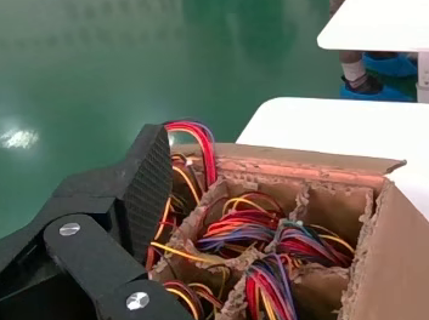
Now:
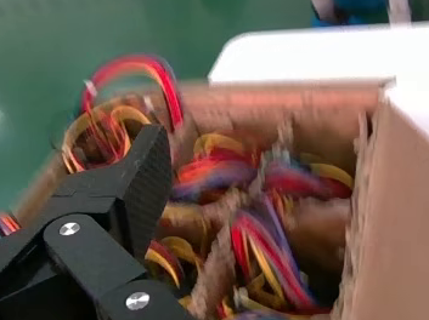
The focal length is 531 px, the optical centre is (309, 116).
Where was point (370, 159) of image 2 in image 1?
[370, 234]
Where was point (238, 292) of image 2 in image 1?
out of view
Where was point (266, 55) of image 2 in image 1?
[296, 118]
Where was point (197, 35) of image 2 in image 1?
[234, 85]
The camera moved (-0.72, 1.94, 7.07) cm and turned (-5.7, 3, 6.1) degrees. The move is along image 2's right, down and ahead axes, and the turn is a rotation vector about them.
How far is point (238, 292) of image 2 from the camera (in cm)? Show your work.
In image 1: out of view, so can't triangulate
Depth by eye ≈ 32.3 cm
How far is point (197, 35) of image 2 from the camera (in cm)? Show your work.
In image 1: (234, 85)
Lens distortion: small
Corrected for the turn = (234, 85) rotated by (5.7, -3, -6.1) degrees = (199, 41)
Parallax in y = 41 - 35 = 6 px, too small to triangulate
Depth by eye ≈ 271.8 cm
